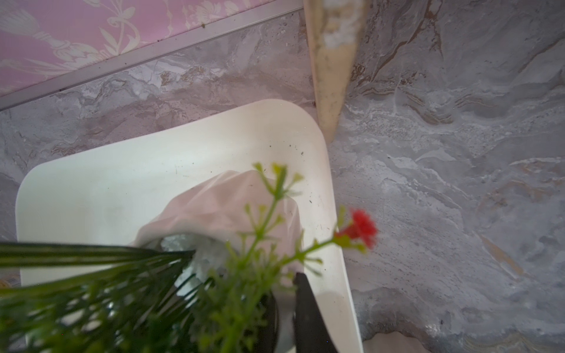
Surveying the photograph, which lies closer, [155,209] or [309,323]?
[309,323]

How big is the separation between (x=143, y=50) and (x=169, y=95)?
0.084 m

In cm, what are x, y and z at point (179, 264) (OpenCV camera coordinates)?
(-4.7, 3.9, 9.0)

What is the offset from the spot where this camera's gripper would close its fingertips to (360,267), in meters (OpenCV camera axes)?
(0.089, 0.051, 0.132)

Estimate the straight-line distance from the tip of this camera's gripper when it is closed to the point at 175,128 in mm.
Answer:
167

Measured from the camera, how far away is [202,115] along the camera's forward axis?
27.2cm

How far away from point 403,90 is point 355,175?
4.06 inches

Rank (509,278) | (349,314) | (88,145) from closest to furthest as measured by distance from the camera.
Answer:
1. (349,314)
2. (509,278)
3. (88,145)

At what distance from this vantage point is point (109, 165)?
0.265 metres

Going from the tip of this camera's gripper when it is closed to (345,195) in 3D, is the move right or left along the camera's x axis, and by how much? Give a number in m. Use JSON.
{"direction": "right", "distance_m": 0.073}

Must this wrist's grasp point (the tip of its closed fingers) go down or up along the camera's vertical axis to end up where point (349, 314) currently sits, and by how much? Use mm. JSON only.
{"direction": "down", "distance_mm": 54}

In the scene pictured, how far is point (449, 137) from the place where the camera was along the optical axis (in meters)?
0.213

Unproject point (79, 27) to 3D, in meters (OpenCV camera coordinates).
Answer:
(-0.277, -0.184, 0.269)

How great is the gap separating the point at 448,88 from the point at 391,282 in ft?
0.683

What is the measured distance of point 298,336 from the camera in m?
0.064

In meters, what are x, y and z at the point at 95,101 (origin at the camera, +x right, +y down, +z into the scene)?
(-0.295, -0.105, 0.311)

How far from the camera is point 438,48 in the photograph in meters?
0.218

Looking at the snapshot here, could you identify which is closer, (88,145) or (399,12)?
(399,12)

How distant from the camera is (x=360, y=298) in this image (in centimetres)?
22.7

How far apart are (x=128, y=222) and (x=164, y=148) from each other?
0.134 metres

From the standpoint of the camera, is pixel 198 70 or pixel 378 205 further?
pixel 198 70

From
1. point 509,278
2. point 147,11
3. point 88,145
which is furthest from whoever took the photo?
point 88,145

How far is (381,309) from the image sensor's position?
22.2cm

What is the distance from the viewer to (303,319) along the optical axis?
0.069 metres

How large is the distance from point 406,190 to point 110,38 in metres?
0.448

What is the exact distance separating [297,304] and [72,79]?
47.0 cm

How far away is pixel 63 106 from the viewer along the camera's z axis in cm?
32.4
